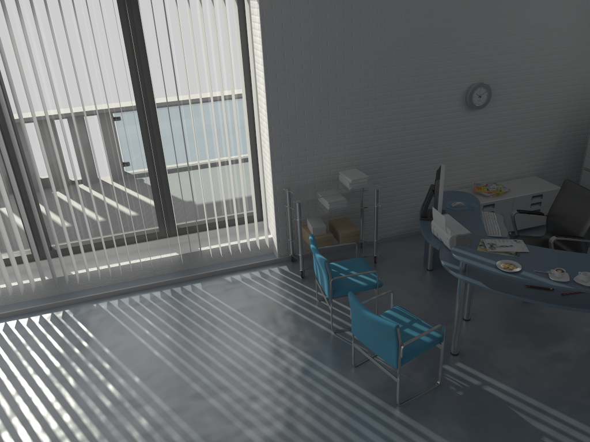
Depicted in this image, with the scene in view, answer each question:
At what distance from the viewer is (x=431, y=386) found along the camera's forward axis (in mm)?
3682

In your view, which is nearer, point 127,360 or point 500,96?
point 127,360

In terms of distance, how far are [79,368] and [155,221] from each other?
185cm

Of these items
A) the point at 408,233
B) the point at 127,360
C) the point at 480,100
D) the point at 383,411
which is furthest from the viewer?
the point at 408,233

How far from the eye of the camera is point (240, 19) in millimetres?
4861

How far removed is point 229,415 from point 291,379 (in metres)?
0.55

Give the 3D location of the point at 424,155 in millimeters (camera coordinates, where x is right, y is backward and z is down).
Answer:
(1395, -5485, -702)

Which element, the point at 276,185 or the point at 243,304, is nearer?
the point at 243,304

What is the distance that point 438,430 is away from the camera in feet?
11.0

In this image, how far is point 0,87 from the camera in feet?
13.7

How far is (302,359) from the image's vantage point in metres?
4.03

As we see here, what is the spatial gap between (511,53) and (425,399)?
12.2ft

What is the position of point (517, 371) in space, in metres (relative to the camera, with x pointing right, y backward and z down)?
(1.65, -3.79, 1.12)

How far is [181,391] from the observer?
3782 millimetres

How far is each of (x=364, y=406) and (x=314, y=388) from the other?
15.4 inches

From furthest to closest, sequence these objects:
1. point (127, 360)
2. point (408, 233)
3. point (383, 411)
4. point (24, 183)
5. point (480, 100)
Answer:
point (408, 233), point (480, 100), point (24, 183), point (127, 360), point (383, 411)

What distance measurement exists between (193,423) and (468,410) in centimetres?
187

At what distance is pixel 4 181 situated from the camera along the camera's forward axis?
4.87 metres

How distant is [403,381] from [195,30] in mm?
3636

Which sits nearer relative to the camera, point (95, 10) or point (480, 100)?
point (95, 10)

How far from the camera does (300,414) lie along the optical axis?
3521mm

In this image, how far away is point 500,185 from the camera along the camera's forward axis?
5620mm

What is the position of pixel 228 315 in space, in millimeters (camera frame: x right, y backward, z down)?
(-600, -4610, 855)
